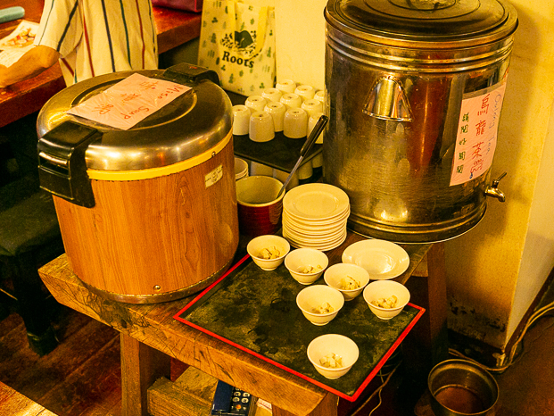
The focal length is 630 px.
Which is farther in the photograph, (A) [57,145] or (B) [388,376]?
(B) [388,376]

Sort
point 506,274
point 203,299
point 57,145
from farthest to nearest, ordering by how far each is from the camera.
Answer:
point 506,274, point 203,299, point 57,145

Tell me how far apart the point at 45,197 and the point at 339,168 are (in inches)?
61.2

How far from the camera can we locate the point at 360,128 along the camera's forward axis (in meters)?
1.92

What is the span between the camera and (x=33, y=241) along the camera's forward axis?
2.73 metres

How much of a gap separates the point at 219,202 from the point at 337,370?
54cm

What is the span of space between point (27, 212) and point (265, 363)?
5.61ft

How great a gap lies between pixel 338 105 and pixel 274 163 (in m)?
0.42

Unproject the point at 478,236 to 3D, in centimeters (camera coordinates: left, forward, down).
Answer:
(-86, 265, 12)

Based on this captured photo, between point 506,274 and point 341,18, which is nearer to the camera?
point 341,18

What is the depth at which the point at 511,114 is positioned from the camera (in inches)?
90.8

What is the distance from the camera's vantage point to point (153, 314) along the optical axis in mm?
1759

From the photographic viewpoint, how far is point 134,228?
5.15ft

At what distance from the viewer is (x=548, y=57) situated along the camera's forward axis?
2.13 m

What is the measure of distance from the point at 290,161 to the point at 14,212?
4.48ft

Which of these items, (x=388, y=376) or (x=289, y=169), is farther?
(x=388, y=376)

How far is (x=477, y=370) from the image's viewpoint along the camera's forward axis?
2.55 m

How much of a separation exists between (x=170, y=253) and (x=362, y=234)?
2.32 ft

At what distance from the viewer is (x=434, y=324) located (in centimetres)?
255

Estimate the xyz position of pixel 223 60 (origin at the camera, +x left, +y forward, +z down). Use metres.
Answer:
(0.30, 3.59, -0.83)

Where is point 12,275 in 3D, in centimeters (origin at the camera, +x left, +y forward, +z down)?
(115, 281, 30)

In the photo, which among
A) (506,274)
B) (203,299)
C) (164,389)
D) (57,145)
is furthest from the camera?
(506,274)

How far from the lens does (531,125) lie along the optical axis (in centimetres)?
228
